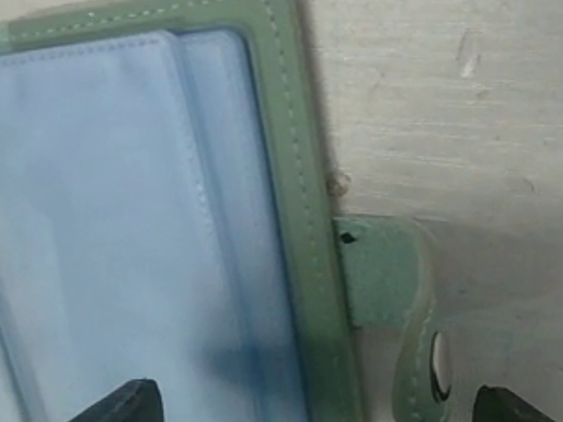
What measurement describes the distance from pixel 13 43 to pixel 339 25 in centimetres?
6.7

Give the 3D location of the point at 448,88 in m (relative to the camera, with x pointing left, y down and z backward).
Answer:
(-0.028, -0.020, -0.134)

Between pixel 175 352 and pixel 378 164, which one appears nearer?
pixel 378 164

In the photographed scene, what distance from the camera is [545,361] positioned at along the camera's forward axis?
0.460 ft

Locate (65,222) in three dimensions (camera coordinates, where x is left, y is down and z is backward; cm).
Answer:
(4.3, 0.3, -16.6)

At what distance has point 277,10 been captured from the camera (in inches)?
5.53

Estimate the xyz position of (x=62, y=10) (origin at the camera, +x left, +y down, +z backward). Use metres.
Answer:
(0.041, -0.037, -0.159)

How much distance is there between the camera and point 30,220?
0.560 feet

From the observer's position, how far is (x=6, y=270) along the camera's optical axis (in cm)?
18.0

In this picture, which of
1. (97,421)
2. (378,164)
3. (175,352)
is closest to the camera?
(97,421)

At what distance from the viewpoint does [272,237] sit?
0.150 m

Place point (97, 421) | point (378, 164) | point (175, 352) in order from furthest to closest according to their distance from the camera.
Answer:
point (175, 352)
point (378, 164)
point (97, 421)

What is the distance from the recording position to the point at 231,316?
6.22 inches

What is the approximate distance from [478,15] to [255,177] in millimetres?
47

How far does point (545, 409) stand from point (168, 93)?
0.089 m

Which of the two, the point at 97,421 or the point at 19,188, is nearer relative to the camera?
the point at 97,421

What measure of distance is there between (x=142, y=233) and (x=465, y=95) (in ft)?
0.219

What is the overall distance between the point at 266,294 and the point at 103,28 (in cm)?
5.8

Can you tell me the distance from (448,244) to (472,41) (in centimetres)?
3.4

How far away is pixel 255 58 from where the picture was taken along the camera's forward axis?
0.144 m

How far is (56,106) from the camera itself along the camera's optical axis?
0.157 m

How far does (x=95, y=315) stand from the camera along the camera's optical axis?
6.76 inches
